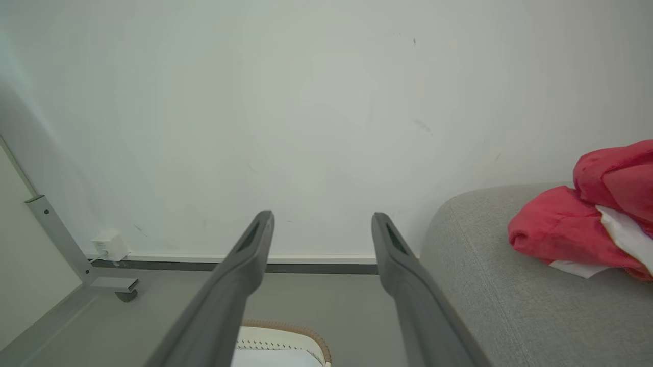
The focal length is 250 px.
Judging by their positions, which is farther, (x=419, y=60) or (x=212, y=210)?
(x=212, y=210)

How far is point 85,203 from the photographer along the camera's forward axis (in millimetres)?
823

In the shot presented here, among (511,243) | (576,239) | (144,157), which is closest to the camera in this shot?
(576,239)

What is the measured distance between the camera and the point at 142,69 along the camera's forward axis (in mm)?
573

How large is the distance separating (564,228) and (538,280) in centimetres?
7.0

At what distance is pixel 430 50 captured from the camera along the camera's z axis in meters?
0.459

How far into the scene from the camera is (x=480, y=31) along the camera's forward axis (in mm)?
430

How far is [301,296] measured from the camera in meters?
0.718

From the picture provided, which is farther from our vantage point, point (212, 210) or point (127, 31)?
point (212, 210)

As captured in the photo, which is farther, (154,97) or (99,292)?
(99,292)

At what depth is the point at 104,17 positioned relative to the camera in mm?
528

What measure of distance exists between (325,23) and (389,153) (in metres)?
0.290

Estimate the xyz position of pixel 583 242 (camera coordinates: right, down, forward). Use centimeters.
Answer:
(22.6, 3.4, 20.5)

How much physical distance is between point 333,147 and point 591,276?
474 millimetres

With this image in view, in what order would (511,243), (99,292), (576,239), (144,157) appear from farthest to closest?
(99,292) → (144,157) → (511,243) → (576,239)

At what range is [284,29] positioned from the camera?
0.485m

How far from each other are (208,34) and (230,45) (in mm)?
50

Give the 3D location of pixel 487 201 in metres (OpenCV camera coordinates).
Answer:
(0.261, -0.004, 0.393)

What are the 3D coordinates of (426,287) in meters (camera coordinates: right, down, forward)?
(0.031, 0.025, 0.074)

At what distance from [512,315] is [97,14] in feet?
3.047

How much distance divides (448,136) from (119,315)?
1.039m

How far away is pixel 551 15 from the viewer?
0.396 m

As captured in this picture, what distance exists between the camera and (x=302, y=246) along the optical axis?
74.7cm
